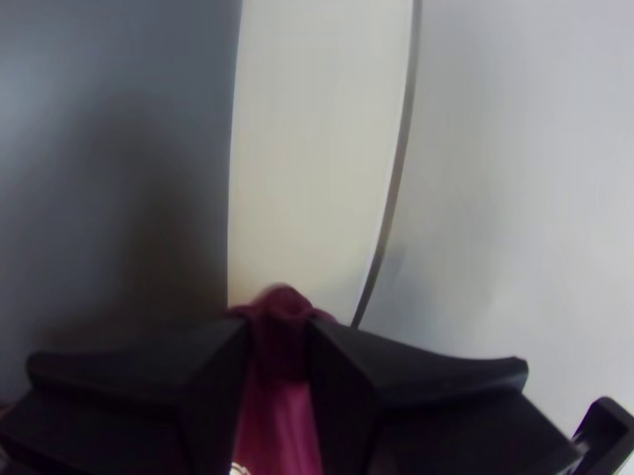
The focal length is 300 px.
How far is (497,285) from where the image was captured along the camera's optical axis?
45.9cm

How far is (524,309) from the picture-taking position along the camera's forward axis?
42.5cm

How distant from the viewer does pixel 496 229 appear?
444mm

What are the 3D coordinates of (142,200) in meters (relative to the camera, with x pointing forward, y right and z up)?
(0.759, -0.494, 0.110)

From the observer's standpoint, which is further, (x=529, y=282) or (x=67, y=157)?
(x=67, y=157)

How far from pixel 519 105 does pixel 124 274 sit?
104.0 cm

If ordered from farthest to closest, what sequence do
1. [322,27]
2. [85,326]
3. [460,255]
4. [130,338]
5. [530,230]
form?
[130,338] > [85,326] > [322,27] > [460,255] > [530,230]

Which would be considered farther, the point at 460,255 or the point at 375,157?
the point at 375,157

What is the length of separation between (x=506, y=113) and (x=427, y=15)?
22.7 centimetres

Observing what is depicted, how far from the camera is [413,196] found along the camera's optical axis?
0.55 metres

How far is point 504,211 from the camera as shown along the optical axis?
1.404 feet

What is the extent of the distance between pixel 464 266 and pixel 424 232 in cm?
10.0

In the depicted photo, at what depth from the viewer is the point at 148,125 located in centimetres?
69.7

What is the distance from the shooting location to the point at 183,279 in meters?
0.98

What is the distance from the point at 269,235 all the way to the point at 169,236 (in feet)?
1.05

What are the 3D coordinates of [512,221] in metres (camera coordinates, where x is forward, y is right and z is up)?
(0.420, 0.319, 0.027)

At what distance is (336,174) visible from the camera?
0.68 metres
